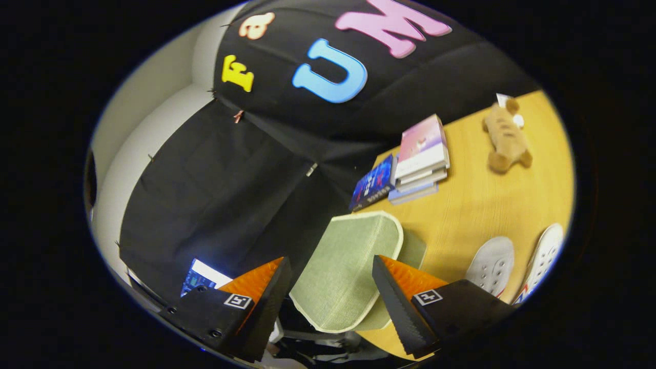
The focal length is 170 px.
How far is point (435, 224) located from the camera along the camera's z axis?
1.140 feet

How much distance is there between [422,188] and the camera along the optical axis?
429 mm

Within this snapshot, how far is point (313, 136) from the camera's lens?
1.073m

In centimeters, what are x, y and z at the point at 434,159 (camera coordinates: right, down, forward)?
(25.1, -8.9, 35.3)

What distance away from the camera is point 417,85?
0.452m

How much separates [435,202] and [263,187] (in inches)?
37.31

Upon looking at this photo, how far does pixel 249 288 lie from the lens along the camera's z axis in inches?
3.17

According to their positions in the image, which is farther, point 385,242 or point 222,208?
point 222,208

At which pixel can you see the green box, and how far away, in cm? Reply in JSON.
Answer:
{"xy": [414, 251], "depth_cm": 30.9}

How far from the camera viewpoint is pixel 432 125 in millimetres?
438

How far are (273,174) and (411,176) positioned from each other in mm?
878

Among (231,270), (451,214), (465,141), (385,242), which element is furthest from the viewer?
(231,270)

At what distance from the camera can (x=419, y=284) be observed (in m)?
0.083

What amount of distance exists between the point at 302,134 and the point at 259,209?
2.099 ft

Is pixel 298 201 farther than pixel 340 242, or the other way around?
pixel 298 201

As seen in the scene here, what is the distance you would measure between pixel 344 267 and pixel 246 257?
0.834m

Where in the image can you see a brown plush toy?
(505,138)

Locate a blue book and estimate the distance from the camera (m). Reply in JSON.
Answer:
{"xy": [373, 183], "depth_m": 0.638}

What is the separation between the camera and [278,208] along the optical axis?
100.3 centimetres

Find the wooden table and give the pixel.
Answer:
(476, 210)

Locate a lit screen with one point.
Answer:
(202,277)

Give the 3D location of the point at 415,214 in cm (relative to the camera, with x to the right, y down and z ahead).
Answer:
(23.3, 7.7, 42.7)
